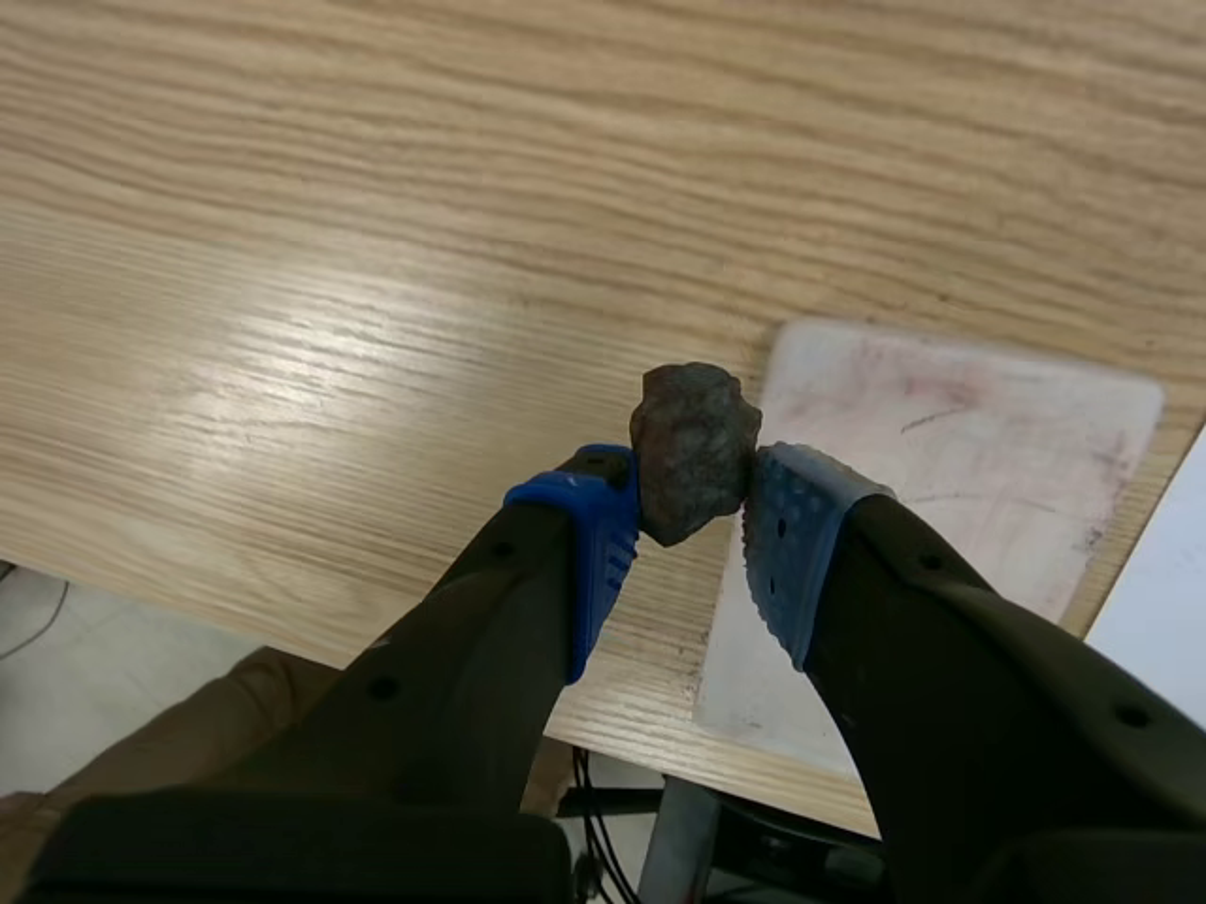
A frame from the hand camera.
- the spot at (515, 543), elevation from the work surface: 5.4 cm
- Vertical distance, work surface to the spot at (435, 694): 8.6 cm
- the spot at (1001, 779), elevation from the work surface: 7.3 cm
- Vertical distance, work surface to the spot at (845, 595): 4.2 cm
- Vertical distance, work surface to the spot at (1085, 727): 7.7 cm
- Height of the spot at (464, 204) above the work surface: 0.0 cm
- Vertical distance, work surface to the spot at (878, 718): 5.5 cm
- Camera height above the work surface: 13.5 cm
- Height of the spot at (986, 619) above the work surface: 6.1 cm
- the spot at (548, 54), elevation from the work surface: 0.0 cm
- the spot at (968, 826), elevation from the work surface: 7.2 cm
